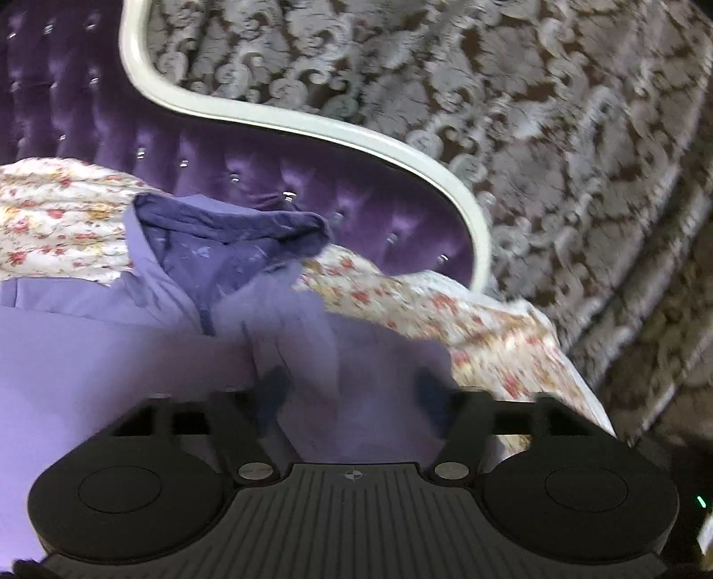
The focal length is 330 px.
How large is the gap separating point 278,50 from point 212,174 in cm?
23.9

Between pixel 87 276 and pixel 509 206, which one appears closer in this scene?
pixel 87 276

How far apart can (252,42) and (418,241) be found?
45.7cm

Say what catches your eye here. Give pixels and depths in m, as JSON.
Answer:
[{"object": "hoodie", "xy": [134, 321], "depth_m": 0.206}]

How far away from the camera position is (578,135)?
435 mm

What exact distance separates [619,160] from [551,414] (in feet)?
2.219

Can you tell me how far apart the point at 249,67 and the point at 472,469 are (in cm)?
61.7

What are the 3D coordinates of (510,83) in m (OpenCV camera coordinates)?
(0.280, -0.379, 0.446)

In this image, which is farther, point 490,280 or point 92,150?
point 490,280

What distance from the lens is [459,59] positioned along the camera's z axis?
1.356 feet

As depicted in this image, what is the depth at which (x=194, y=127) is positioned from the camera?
0.459 metres

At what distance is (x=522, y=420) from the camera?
0.080 metres

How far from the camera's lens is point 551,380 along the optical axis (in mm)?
473

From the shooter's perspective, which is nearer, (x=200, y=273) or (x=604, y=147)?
(x=200, y=273)

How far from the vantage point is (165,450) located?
0.061 metres

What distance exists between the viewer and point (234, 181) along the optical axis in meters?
0.491

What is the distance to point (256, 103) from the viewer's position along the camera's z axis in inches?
19.49

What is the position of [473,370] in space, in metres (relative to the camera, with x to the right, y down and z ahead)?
(0.154, 0.092, 0.395)
